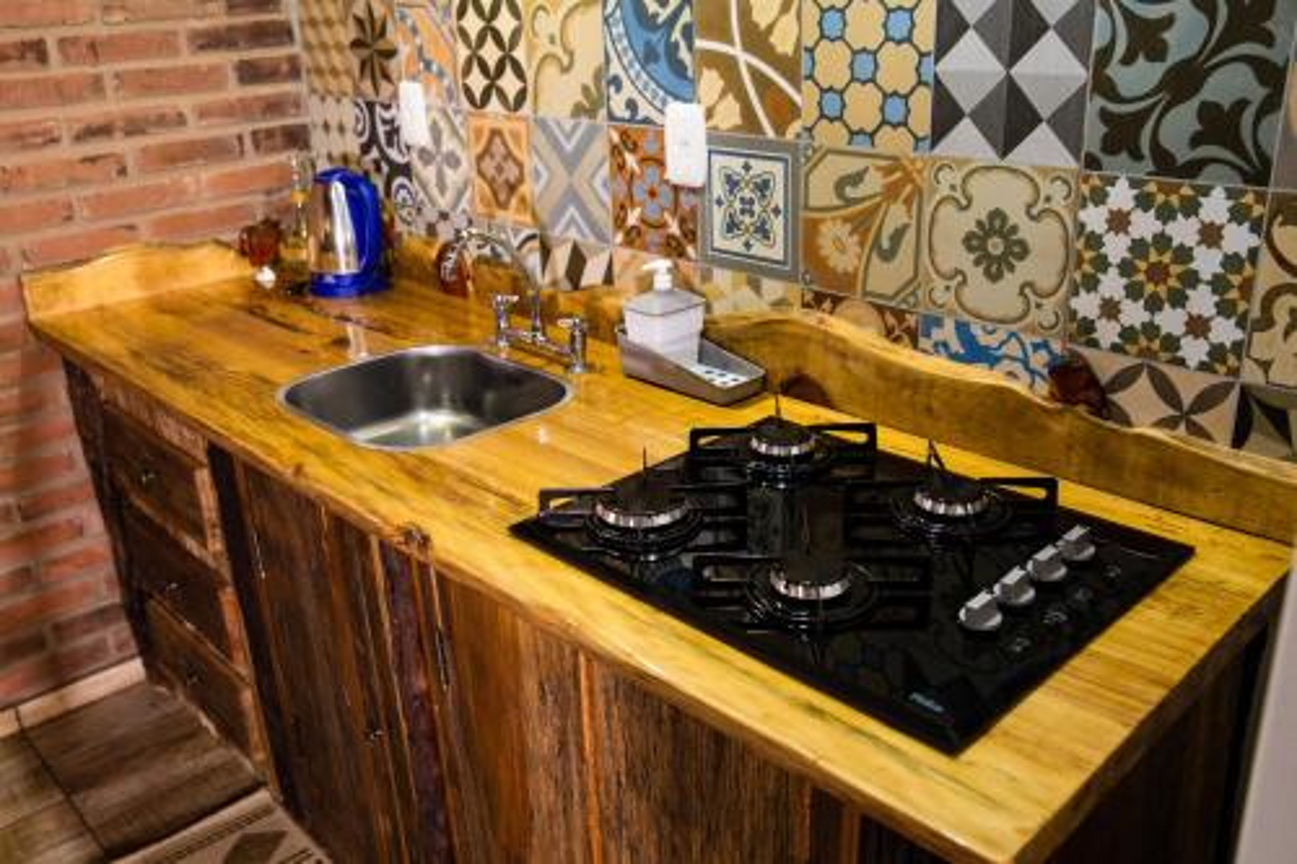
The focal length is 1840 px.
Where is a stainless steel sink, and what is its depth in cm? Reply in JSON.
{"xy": [424, 395], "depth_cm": 263.4}
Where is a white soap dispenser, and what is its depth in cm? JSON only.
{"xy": [665, 317], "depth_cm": 236.0}
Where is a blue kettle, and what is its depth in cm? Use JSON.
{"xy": [346, 234], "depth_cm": 282.8}
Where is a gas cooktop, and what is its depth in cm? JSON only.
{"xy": [862, 566], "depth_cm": 193.6}
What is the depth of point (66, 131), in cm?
278.4
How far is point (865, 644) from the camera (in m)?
1.822
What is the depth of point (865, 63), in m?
2.182
